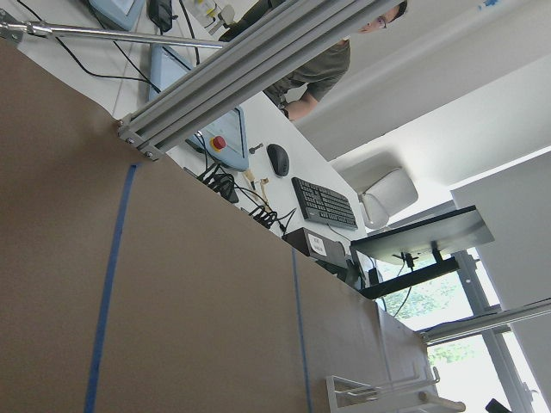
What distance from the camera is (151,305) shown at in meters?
0.475

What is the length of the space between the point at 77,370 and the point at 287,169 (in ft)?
2.941

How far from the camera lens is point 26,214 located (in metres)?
0.392

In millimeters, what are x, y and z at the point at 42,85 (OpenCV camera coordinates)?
(-273, -144, 467)

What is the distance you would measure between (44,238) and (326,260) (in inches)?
30.00

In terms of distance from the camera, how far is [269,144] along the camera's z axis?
1.193 metres

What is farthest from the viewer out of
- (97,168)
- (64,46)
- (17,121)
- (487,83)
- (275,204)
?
(487,83)

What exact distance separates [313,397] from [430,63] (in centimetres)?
212.6

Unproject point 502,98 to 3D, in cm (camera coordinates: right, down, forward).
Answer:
(121.3, -59.2, 213.8)

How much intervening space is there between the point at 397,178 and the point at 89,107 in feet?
7.160

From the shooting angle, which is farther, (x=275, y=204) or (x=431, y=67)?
(x=431, y=67)

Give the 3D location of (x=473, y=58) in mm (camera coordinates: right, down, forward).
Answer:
(1062, -805, 2141)

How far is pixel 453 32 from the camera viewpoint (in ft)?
7.060

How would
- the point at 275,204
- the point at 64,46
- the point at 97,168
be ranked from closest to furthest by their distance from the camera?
the point at 97,168 → the point at 64,46 → the point at 275,204

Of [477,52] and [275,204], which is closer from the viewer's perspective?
[275,204]

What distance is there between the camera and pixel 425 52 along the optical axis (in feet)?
7.358

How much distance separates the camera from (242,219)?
0.719m

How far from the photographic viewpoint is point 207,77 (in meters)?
0.468

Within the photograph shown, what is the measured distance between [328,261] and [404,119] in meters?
1.479

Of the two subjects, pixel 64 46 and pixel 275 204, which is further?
pixel 275 204

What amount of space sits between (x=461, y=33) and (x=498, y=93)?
0.389 metres

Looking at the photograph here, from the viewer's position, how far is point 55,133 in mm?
457

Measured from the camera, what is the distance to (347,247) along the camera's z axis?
142.7cm
